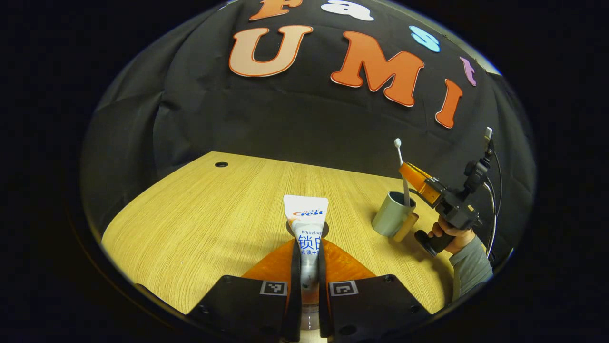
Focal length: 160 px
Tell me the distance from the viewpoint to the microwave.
No microwave visible
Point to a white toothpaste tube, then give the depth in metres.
305,221, 0.140 m
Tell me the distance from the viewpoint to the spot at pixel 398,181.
Approximately 0.717 m
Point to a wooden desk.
200,224
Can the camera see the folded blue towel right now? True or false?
False
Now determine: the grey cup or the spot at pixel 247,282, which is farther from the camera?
The grey cup
